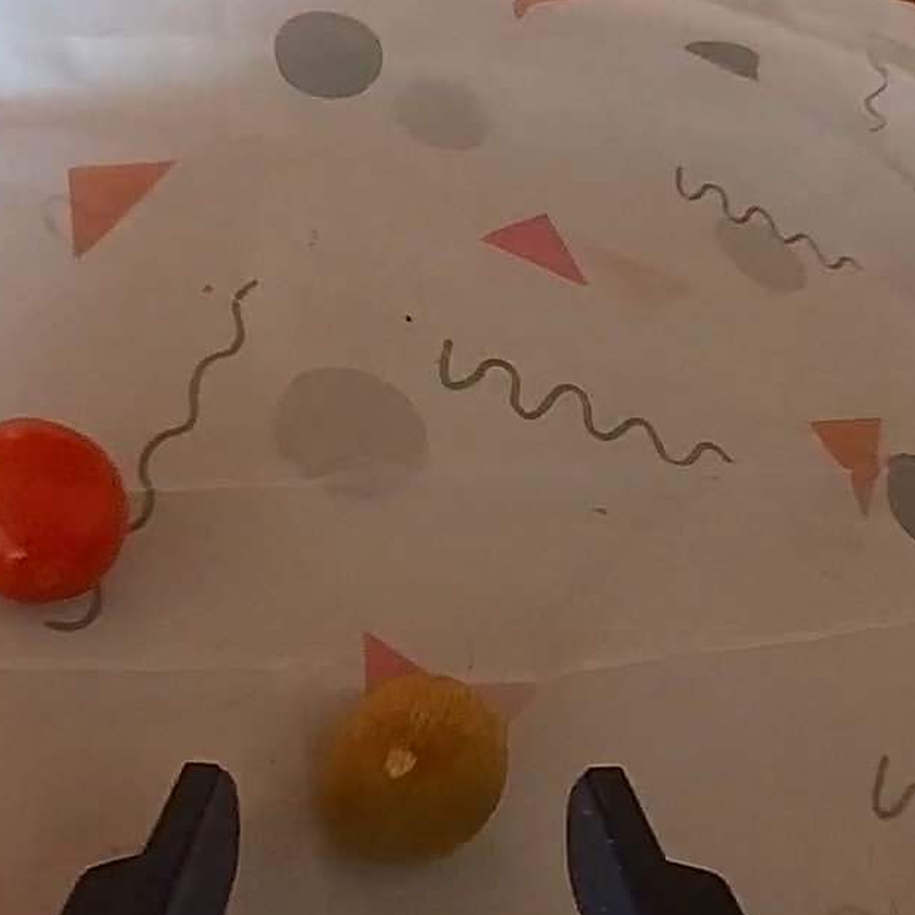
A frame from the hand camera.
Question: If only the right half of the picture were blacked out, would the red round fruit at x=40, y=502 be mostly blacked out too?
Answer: no

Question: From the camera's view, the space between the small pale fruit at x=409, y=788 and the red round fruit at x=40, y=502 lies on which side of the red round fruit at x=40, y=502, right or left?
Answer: right

